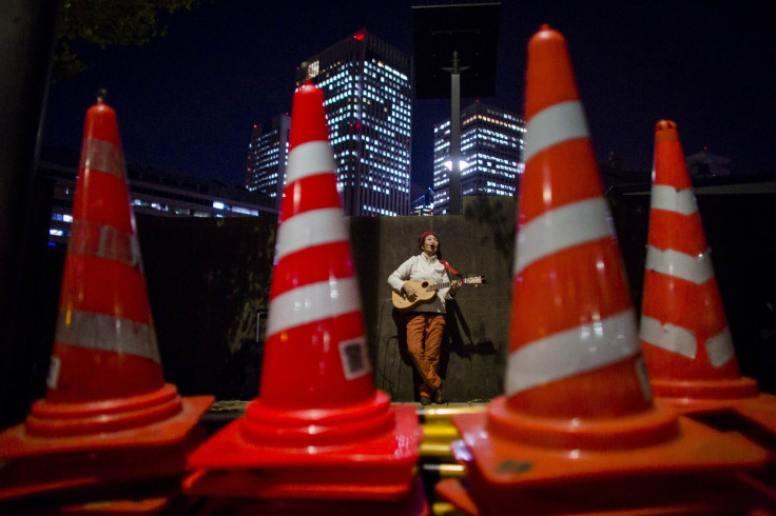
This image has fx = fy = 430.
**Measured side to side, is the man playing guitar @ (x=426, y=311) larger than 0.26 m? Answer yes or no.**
yes

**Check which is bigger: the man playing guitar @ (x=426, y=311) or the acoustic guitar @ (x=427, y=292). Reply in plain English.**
The man playing guitar, at its longest.

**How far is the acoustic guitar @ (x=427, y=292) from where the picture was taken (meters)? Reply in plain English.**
Its depth is about 4.17 m.

